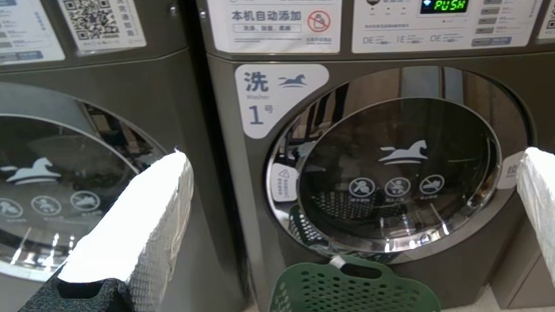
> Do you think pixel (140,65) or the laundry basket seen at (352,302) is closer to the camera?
pixel (140,65)
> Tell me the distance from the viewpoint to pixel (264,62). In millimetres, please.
~697 mm
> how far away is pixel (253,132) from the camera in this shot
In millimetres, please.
~796 mm
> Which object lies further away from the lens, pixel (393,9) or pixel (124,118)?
pixel (124,118)
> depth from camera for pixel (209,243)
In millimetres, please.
~1046 mm
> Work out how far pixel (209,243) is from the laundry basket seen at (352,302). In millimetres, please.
~403 mm
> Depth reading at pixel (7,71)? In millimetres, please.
~709 mm
